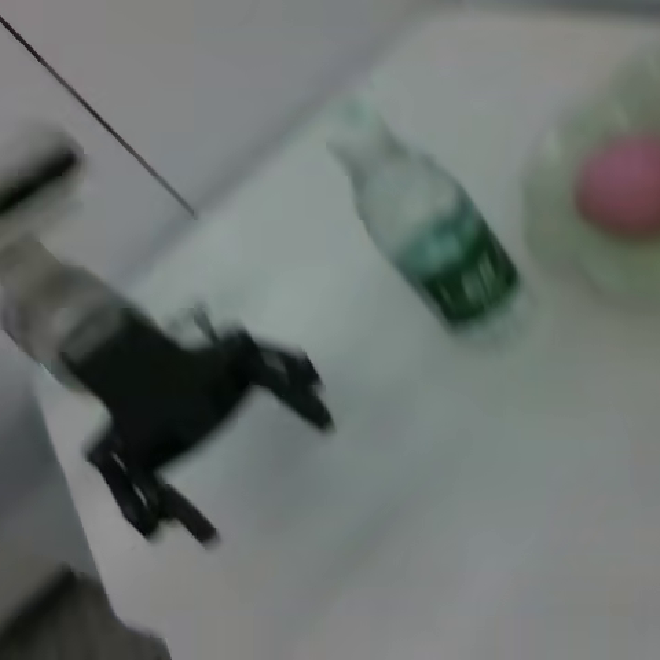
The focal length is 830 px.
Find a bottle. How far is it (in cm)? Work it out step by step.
Location: (420, 216)
Opposite edges: (383, 251), (459, 184)
Size in the image = √((459 − 383)² + (251 − 184)²) = 101 px
True size ≈ 5.6 cm
Distance = focal length × true size / size in the image = 830 × 5.6 / 101 = 46.0 cm
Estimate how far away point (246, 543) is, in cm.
53.0
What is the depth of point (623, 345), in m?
0.466
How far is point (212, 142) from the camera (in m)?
0.863
